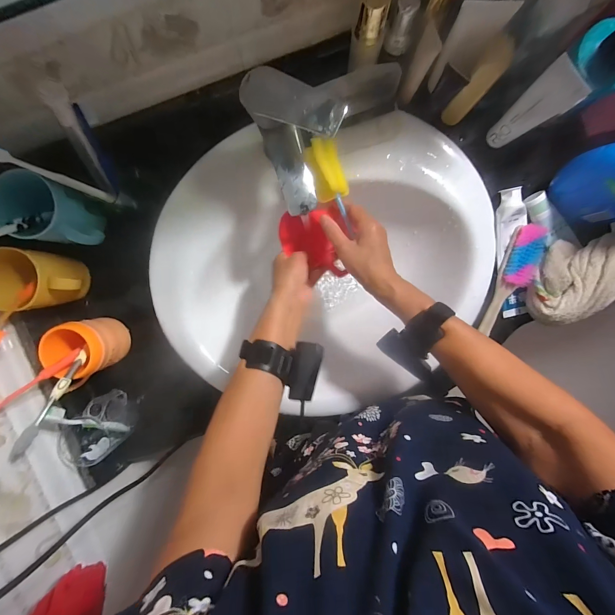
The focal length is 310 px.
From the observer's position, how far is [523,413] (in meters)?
0.272

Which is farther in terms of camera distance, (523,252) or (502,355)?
(523,252)

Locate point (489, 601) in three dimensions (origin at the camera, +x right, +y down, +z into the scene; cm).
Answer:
(9.0, 14.5, 15.1)

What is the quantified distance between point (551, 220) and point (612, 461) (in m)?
0.369

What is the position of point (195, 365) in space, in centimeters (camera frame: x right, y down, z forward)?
(-17.6, 9.1, 48.9)

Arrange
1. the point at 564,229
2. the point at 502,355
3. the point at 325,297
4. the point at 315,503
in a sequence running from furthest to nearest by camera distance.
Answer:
the point at 325,297 → the point at 564,229 → the point at 502,355 → the point at 315,503

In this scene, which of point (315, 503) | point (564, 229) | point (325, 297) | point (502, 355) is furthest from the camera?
point (325, 297)

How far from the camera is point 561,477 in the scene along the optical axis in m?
0.242

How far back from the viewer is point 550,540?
6.68 inches

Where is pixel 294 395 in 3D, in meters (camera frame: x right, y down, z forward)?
(-0.015, 0.103, 0.360)

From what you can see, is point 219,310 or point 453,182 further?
point 219,310

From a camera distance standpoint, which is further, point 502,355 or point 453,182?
point 453,182

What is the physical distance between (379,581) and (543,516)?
0.346 feet

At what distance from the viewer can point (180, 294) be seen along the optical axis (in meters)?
0.483

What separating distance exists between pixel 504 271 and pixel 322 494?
42.3cm

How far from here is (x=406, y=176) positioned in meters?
0.473

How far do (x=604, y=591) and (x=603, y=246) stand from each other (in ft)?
1.446

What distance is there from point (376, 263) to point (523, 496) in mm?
252

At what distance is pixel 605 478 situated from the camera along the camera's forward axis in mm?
218

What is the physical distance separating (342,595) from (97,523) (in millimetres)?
481

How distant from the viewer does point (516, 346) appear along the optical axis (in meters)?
1.876

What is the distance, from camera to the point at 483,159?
0.484 meters

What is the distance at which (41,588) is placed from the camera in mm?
371
